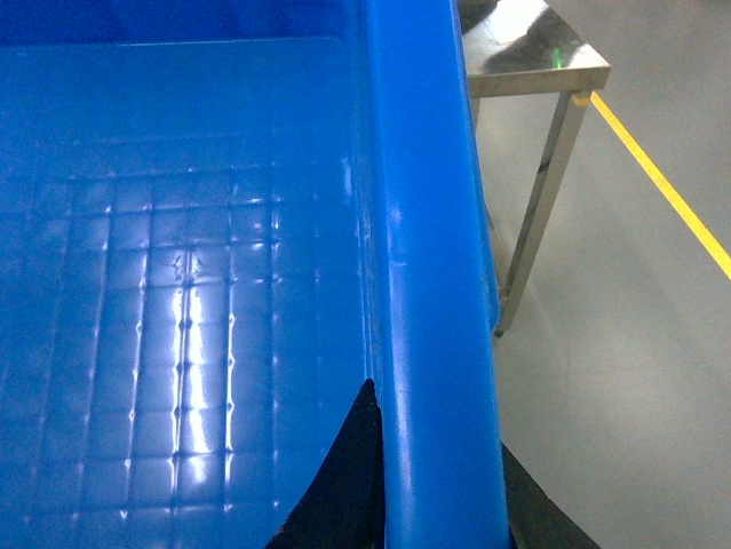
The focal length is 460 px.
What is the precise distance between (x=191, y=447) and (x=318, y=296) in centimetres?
9.2

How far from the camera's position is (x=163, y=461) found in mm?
210

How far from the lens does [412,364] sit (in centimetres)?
6.6

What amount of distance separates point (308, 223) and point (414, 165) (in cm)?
17.5

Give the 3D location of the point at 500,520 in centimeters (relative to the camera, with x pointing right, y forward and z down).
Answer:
(1.7, 5.8, 3.2)

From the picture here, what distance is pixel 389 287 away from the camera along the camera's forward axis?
6.8 cm

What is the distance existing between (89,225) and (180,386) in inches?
3.96

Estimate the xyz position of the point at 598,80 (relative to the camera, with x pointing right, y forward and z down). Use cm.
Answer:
(40.2, 78.6, -33.5)

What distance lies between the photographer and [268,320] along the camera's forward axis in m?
0.23

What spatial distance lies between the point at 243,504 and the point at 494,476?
0.18 metres

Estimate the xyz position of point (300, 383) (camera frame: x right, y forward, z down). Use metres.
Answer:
(-0.031, 0.219, 0.052)

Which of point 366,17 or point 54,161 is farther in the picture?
point 54,161

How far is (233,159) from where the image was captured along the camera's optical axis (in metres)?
0.26

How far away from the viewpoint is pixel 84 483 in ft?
0.68

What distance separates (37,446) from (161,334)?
73 millimetres

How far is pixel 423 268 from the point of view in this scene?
69mm

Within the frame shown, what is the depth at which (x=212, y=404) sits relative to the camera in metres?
0.22

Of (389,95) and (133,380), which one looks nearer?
(389,95)

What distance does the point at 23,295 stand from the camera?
9.19 inches

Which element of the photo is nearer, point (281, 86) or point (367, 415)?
point (367, 415)

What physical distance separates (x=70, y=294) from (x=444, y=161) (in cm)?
23.0
